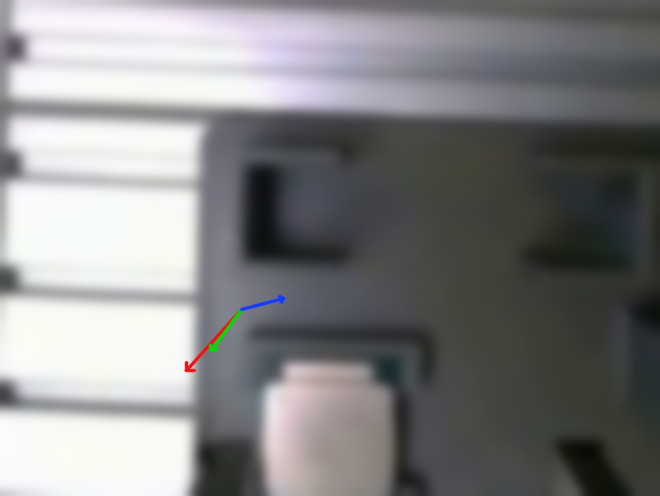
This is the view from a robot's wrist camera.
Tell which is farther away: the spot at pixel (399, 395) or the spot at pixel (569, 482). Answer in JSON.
{"estimate": "spot at pixel (399, 395)"}
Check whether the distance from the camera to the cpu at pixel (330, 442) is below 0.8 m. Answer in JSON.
{"estimate": true}
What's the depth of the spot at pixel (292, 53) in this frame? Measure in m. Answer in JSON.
{"estimate_m": 0.328}
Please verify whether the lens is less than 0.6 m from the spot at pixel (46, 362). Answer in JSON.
{"estimate": true}
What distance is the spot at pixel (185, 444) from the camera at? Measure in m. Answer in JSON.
{"estimate_m": 0.343}
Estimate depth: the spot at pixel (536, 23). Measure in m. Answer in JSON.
{"estimate_m": 0.325}
